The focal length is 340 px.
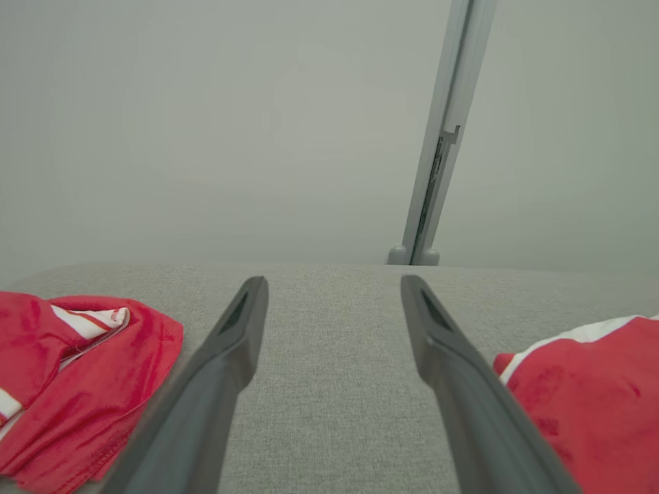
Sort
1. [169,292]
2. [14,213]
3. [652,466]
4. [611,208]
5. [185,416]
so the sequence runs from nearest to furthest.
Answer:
[185,416] < [652,466] < [169,292] < [14,213] < [611,208]

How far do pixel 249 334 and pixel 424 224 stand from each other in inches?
27.96

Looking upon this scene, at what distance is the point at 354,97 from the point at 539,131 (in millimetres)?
370

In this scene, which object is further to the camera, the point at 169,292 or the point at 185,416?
the point at 169,292

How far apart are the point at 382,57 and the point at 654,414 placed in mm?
598

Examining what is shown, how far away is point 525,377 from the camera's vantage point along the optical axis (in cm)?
19.0

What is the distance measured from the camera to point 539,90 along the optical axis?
2.000 ft

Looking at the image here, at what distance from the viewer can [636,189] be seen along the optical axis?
709 mm

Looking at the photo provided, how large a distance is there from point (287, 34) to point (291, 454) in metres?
0.60

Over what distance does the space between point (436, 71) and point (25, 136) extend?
0.74 meters

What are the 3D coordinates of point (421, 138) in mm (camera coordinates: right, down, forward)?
(179, -209, 654)

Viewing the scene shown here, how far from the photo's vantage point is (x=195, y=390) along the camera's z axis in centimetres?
6.6

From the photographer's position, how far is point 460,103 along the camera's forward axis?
2.040ft

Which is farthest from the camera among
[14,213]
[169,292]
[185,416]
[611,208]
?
[611,208]

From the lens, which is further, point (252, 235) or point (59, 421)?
point (252, 235)

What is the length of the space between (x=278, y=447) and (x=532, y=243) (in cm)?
77.1

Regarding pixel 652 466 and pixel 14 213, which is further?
pixel 14 213

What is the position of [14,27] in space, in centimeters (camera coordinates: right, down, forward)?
(-49.6, -34.8, 52.7)

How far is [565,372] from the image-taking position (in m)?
0.19

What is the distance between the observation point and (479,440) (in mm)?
56

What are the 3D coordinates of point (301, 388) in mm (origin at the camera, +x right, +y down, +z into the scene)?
(-20, 100, 233)

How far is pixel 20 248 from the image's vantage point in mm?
699

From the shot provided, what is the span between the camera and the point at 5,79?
1.835ft
